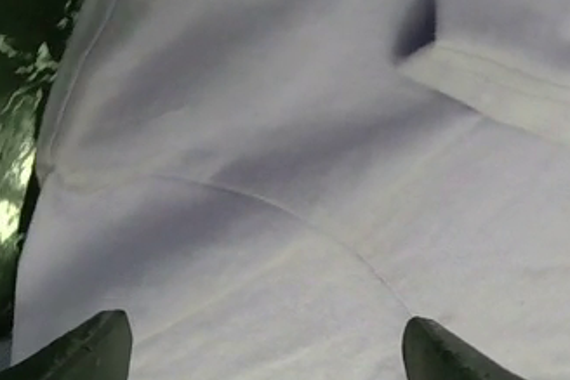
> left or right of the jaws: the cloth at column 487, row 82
right
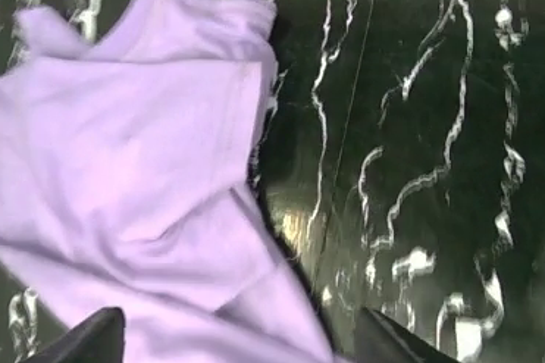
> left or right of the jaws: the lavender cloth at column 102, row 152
left
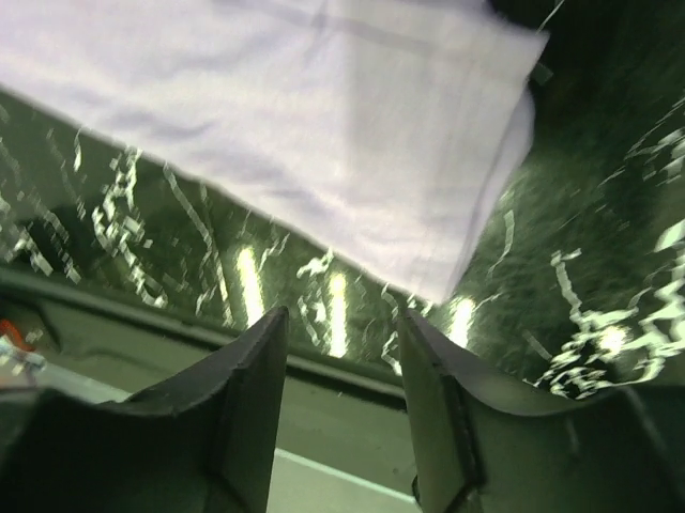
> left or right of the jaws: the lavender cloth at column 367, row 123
right
